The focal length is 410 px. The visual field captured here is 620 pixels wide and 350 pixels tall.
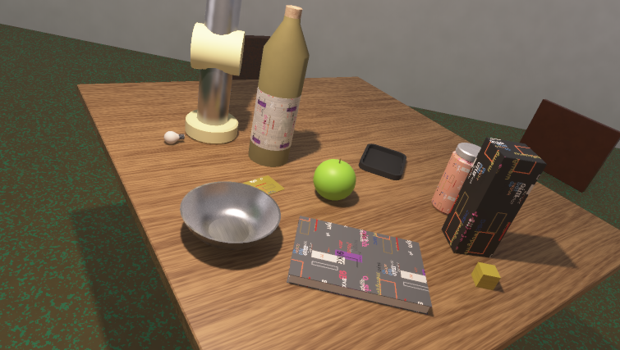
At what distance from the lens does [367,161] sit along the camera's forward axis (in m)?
0.965

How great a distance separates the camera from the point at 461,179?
0.793m

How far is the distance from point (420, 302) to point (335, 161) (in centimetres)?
29.9

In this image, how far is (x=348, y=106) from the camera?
125.1 centimetres

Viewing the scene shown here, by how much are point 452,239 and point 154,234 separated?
51.2 centimetres

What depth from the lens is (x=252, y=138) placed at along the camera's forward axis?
2.780 ft

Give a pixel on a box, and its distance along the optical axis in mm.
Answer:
(491, 197), 673 mm

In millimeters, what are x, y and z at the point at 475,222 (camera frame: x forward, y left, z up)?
(700, -280, -81)

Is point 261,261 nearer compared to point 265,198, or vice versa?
point 261,261

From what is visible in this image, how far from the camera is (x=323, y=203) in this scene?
783mm

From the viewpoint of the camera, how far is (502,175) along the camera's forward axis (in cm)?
65.2

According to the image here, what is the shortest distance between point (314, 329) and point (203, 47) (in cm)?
56.0

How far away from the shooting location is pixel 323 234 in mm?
675

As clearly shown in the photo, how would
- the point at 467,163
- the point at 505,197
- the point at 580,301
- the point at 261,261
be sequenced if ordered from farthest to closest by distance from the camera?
1. the point at 580,301
2. the point at 467,163
3. the point at 505,197
4. the point at 261,261

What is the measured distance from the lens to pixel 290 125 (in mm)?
823

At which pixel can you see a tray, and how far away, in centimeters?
[383,161], 97.8 centimeters

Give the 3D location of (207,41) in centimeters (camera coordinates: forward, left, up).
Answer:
(79.0, 20.0, 26.0)

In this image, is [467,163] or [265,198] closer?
[265,198]

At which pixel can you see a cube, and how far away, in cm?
(485, 276), 65.9 cm

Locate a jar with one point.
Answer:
(454,176)

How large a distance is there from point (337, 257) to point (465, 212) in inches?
9.85
